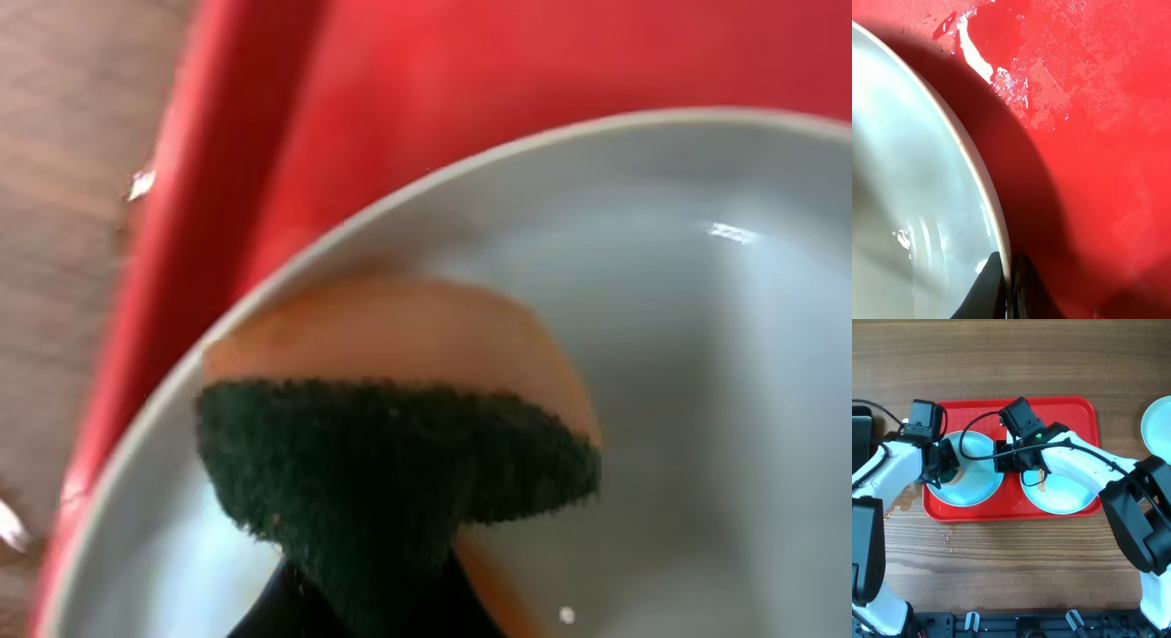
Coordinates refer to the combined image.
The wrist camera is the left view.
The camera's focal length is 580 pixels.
Depth estimate for the orange sponge at (399, 441), please. [cm] Answer in a sentence.
Looking through the camera, the orange sponge at (399, 441) is about 6.6cm away.
Depth estimate for pixel (196, 608), please. [cm] Answer in a sentence.
Looking through the camera, pixel (196, 608) is about 9.3cm away.
Depth estimate for pixel (625, 440), please. [cm] Answer in a sentence.
Looking through the camera, pixel (625, 440) is about 10.7cm away.
